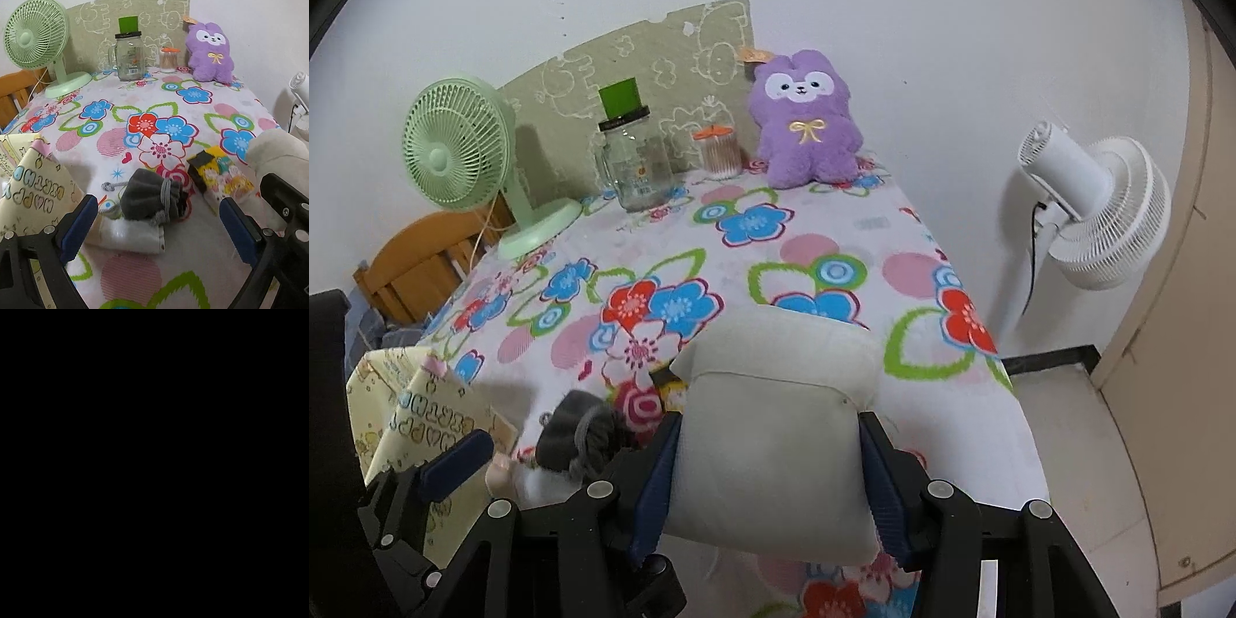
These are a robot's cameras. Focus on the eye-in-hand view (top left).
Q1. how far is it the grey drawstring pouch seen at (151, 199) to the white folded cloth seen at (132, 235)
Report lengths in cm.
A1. Approximately 3.7 centimetres

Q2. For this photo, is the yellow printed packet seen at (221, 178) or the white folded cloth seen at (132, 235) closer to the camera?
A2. The white folded cloth

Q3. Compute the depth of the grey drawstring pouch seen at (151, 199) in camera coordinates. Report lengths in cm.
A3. Approximately 13.5 centimetres

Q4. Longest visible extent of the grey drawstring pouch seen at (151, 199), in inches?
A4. Approximately 2.4 inches

